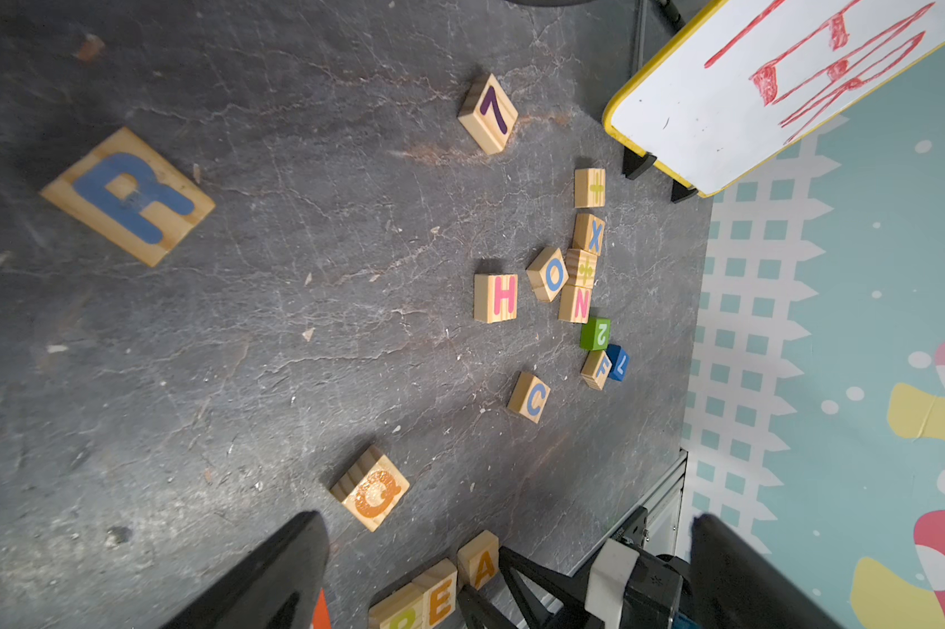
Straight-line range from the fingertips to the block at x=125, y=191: 15.1 cm.
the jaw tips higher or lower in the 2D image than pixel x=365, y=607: Higher.
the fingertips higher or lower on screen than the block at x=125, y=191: Lower.
